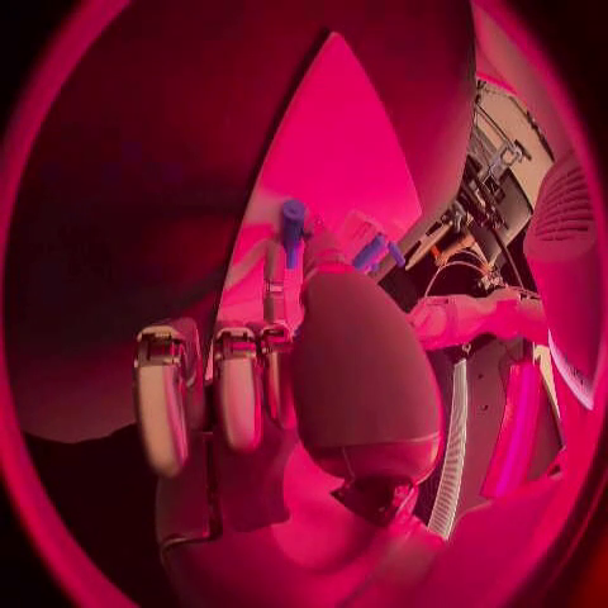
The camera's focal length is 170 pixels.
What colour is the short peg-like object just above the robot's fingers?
Blue
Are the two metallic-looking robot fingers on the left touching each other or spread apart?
Spread apart
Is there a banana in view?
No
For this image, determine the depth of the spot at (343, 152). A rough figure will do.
Roughly 9 cm
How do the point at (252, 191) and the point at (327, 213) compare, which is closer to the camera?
The point at (252, 191)
